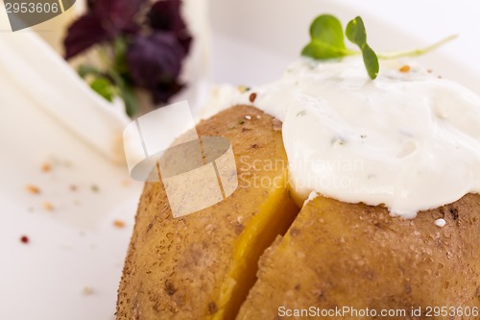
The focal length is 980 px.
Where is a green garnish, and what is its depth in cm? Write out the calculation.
Pixel: (357, 36)
Opposite edges: (311, 37), (451, 39)
Span in the image = sqrt((451 - 311)^2 + (39 - 37)^2) = 140 px
Actual span ≈ 3.0 cm
Depth = focal length * actual span / span in the image = 980 * 3.0 / 140 = 21.0 cm
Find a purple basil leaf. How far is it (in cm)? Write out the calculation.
Pixel: (155, 59)
Opposite edges: (131, 75), (179, 43)
Span in the image = sqrt((179 - 131)^2 + (75 - 43)^2) = 58 px
Actual span ≈ 1.7 cm
Depth = focal length * actual span / span in the image = 980 * 1.7 / 58 = 28.7 cm
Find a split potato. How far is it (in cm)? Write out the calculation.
Pixel: (209, 234)
Opposite edges: (148, 317), (280, 131)
Span in the image = sqrt((280 - 148)^2 + (317 - 131)^2) = 228 px
Actual span ≈ 4.2 cm
Depth = focal length * actual span / span in the image = 980 * 4.2 / 228 = 18.1 cm
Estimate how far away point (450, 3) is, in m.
0.323
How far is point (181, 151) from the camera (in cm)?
19.5
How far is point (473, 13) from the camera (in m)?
0.317
